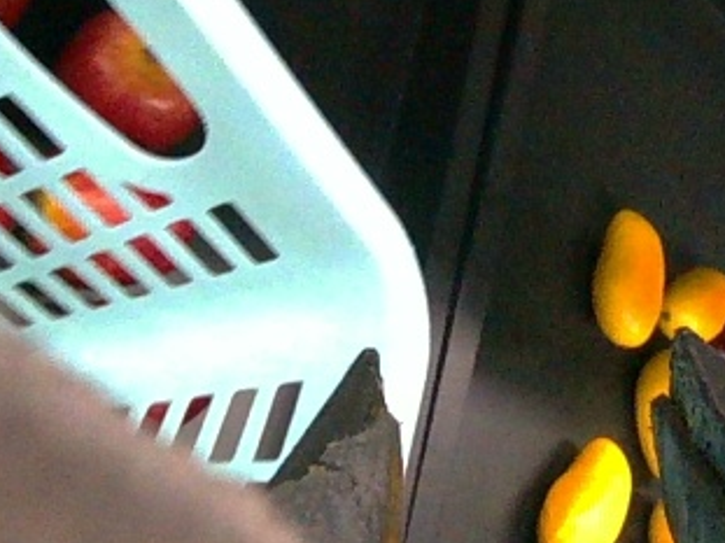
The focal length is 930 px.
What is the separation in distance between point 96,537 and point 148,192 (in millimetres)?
163

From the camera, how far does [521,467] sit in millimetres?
733

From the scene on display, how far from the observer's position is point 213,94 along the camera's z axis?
21.9 cm

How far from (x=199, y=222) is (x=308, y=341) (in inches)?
1.68

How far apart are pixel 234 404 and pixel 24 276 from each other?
8.0cm

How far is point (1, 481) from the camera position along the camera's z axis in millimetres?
115

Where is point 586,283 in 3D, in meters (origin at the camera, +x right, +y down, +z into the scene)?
(0.197, 0.010, 0.807)

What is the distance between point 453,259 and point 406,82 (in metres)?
0.14

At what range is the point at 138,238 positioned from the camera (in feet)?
0.88

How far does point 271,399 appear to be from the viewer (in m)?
0.25

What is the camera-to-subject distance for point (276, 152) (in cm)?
22.5

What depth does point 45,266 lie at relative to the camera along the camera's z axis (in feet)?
0.93

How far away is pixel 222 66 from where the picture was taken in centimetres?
21.1

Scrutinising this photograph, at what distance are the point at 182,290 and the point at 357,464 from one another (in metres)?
0.19

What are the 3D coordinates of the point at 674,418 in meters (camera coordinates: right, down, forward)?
(0.032, 0.015, 0.093)

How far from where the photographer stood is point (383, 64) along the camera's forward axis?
0.68m

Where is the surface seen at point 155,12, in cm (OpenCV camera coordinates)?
(-4.5, -5.7, 20.6)

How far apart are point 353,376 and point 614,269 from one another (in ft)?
2.39
